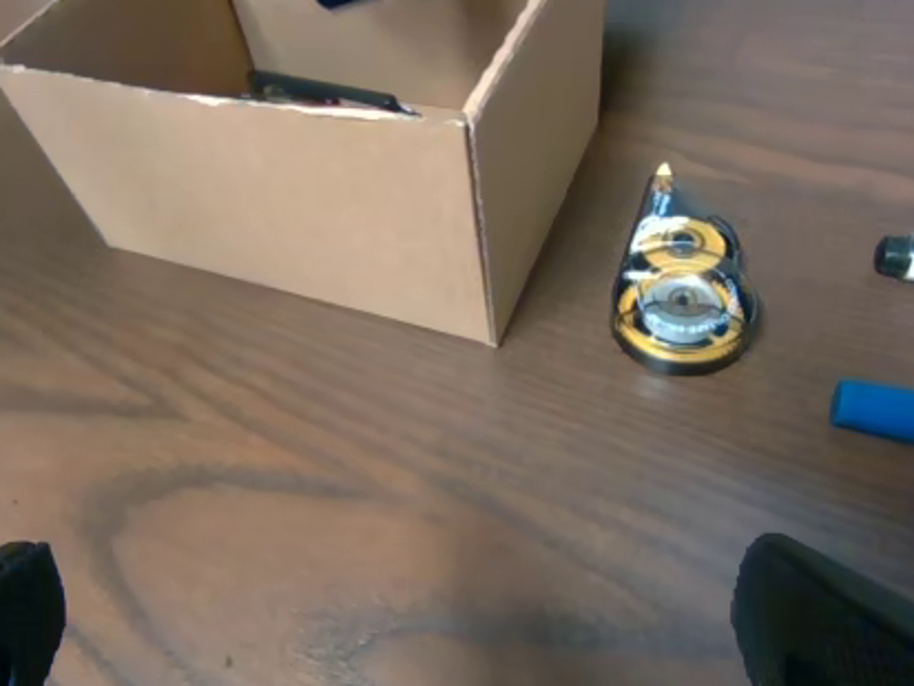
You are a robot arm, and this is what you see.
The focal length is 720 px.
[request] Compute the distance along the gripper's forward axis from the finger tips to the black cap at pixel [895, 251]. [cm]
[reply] About 16.0 cm, forward only.
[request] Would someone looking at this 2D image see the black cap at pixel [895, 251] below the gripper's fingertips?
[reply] No.
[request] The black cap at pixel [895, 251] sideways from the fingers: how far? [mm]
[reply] Best guess: 170 mm to the right.
